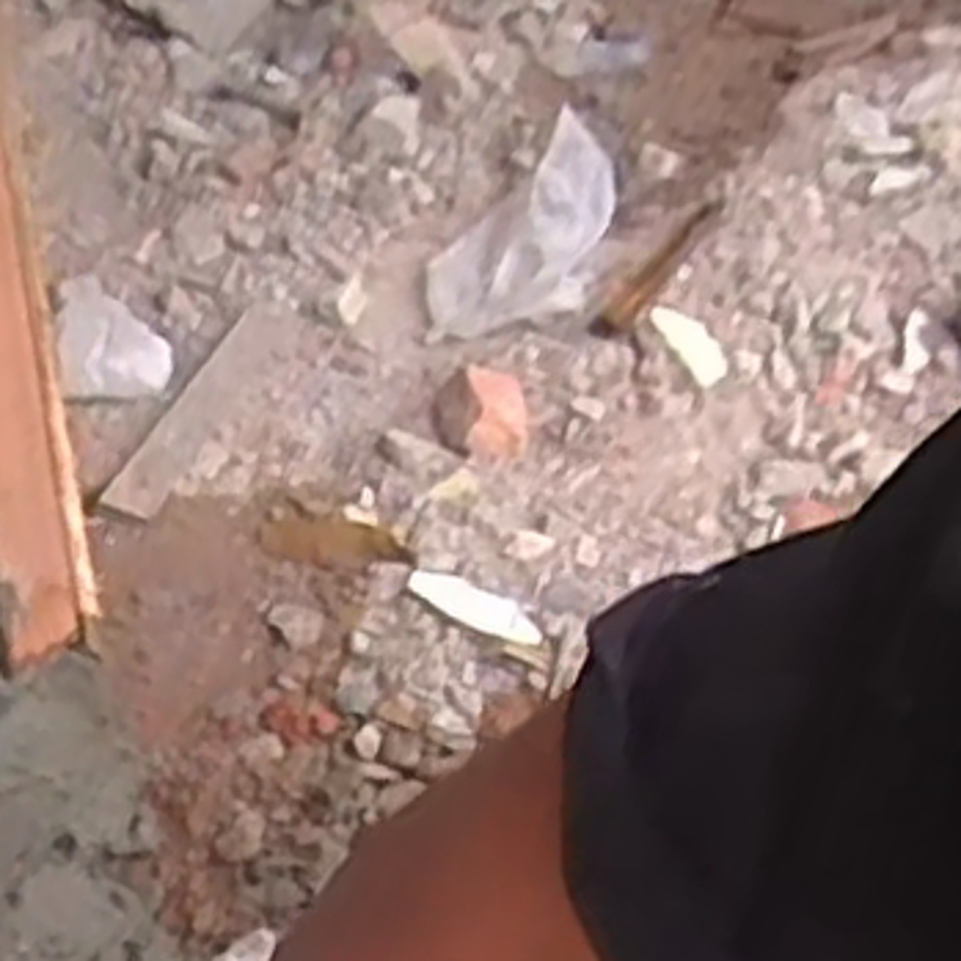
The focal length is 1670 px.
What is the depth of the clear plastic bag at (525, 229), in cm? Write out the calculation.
Endpoints: (599, 140), (429, 337)
Physical span ≈ 18.9 cm
Span in the image = √((599 − 429)² + (337 − 140)²) = 260 px
Distance from the camera = focal length × physical span ÷ span in the image = 1670 × 18.9 ÷ 260 = 121.4 cm
